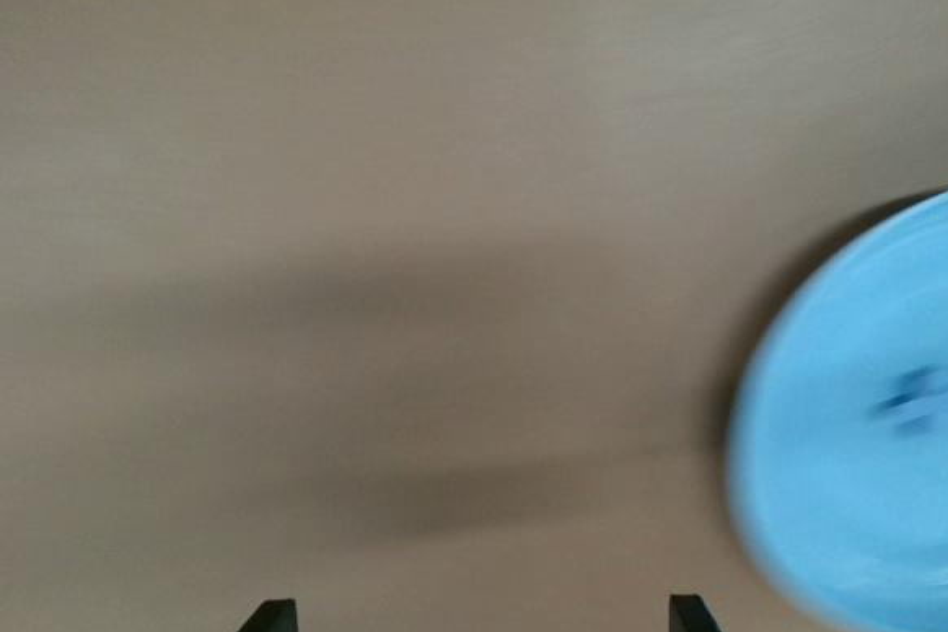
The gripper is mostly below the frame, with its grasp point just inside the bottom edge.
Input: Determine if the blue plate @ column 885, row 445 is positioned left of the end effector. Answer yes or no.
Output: no
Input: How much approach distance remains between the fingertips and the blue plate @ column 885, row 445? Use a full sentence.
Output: In the pointing direction, the distance still to close between the jaws and the blue plate @ column 885, row 445 is 102 mm.
